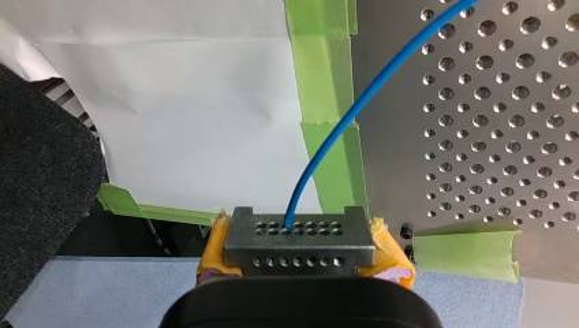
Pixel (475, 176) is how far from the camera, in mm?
I'd estimate 288 millimeters.
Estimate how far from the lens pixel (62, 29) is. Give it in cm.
Estimated at 35.8 centimeters.
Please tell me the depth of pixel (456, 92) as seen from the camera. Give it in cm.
24.8 centimeters or so.
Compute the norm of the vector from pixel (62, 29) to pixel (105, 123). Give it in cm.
Approximately 10.4 centimeters.
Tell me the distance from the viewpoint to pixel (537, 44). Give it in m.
0.215 meters or so.
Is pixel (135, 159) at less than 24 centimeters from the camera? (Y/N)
N
